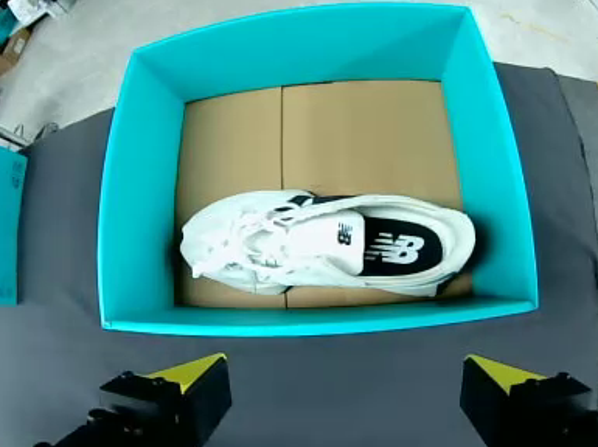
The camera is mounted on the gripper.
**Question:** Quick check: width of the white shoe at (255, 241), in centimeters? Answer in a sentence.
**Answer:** The estimated width of the white shoe at (255, 241) is 7.3 centimeters.

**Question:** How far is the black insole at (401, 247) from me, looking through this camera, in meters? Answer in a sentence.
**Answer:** Looking through the camera, the black insole at (401, 247) is about 0.313 meters away.

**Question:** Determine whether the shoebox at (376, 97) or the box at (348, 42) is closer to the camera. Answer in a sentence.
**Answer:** Between the shoebox at (376, 97) and the box at (348, 42), the one more in the foreground is the box.

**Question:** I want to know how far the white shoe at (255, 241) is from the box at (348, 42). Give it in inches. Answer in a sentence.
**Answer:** As the crow flies, the white shoe at (255, 241) to the box at (348, 42) is 9.3 inches.

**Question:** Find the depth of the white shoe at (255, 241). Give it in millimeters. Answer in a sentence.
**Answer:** The white shoe at (255, 241) appears at a camera distance of 282 millimeters.

